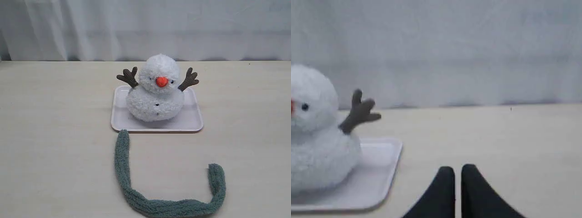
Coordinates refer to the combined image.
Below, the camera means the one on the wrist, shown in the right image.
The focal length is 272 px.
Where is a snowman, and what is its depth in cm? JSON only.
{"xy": [305, 133], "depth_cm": 38.9}
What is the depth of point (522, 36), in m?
0.656
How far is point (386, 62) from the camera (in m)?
0.679
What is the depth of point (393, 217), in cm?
39.3
